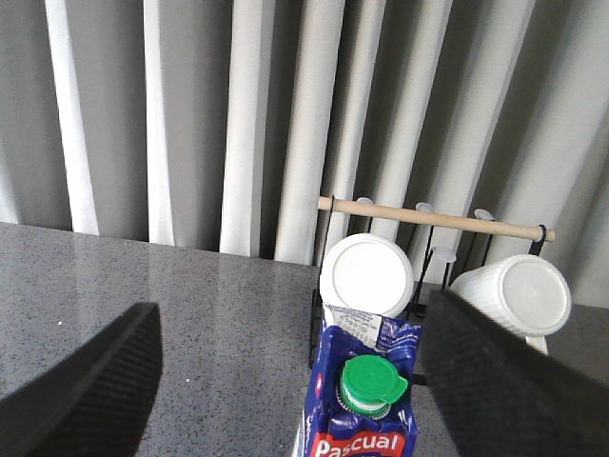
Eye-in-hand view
The estimated width of the green cap is 3.2 cm.
Of the green cap and the cup at (520,290), the one with the larger depth is the cup.
